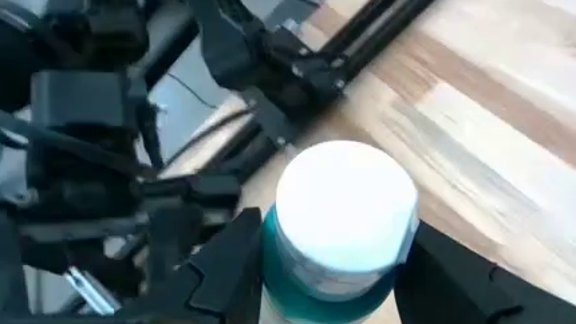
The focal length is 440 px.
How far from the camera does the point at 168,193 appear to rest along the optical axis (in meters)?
0.261

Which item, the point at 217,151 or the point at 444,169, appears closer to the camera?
the point at 444,169

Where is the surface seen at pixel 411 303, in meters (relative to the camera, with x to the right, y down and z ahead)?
(0.025, 0.028, 0.088)

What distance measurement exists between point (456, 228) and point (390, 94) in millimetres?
193

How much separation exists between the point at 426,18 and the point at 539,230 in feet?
1.021

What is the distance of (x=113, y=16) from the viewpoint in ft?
1.022

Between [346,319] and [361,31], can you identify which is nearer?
[346,319]

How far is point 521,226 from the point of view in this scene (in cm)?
38.1

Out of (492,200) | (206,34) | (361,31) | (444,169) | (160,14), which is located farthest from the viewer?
(160,14)

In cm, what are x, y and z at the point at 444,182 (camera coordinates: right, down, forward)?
(15.9, 2.1, 44.2)

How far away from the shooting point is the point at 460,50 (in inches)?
19.89

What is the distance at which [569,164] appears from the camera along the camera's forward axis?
381 millimetres

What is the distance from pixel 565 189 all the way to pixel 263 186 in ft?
1.148

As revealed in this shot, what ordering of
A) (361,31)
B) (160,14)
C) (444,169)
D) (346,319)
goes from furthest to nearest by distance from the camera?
(160,14)
(361,31)
(444,169)
(346,319)

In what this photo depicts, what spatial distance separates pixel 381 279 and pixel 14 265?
0.634ft

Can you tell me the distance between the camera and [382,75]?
55.9 cm

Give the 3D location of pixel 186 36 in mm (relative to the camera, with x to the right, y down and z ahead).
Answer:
(-195, -242, 835)

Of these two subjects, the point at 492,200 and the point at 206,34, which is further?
the point at 206,34

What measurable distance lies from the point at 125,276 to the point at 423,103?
1.547 feet

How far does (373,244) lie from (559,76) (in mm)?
434

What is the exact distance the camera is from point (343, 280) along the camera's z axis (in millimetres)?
82

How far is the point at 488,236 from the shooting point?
1.293ft

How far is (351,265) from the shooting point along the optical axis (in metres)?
0.078
